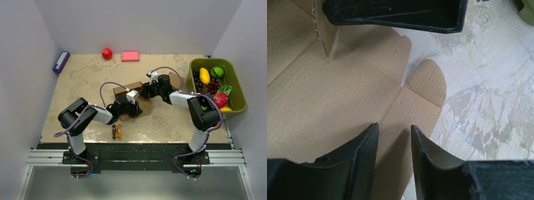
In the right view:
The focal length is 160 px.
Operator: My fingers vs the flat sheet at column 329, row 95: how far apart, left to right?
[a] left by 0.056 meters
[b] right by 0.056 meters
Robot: [a] left by 0.056 meters
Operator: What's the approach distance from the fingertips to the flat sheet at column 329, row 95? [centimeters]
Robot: 1.7 centimeters
